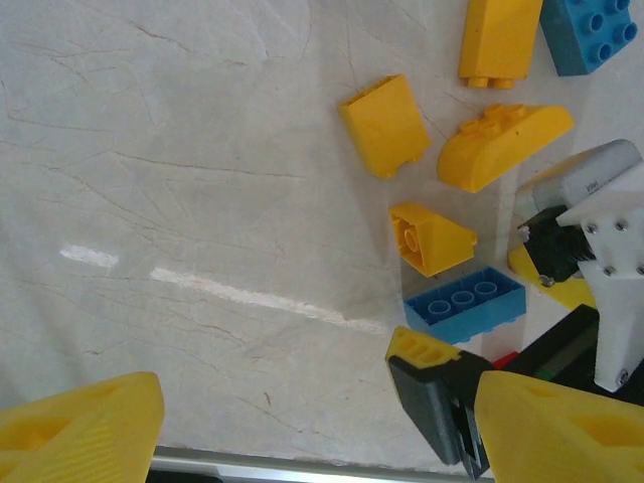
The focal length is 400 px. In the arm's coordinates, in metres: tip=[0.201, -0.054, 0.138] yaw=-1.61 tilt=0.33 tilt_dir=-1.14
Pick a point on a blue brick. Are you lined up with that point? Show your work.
Blue brick: at (589, 30)
Going straight down, the gripper lands at: (247, 241)
Error right in the picture ≈ 0.167 m
Error up in the picture ≈ 0.102 m
Picture right, in the arm's axes = (cos(yaw), sin(yaw)) = (cos(-1.61), sin(-1.61)) = (-0.039, -0.999)
Picture up, in the arm's axes = (-sin(yaw), cos(yaw)) = (0.999, -0.039)
Move = error right × picture right + error up × picture up = 0.167 × (-0.039, -0.999) + 0.102 × (0.999, -0.039) = (0.095, -0.171) m
Goal = tip + move = (0.201, -0.054) + (0.095, -0.171) = (0.296, -0.225) m
Length of the move = √(0.095² + (-0.171)²) = 0.196 m
Lined up (within 0.02 m)? 0.196 ≥ 0.02, so no
